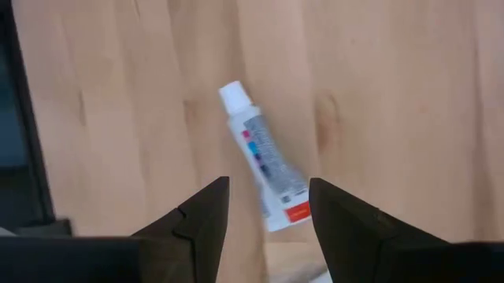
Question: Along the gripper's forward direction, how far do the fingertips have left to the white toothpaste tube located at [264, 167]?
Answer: 5.4 centimeters

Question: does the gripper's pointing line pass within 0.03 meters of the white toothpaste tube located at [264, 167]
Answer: yes

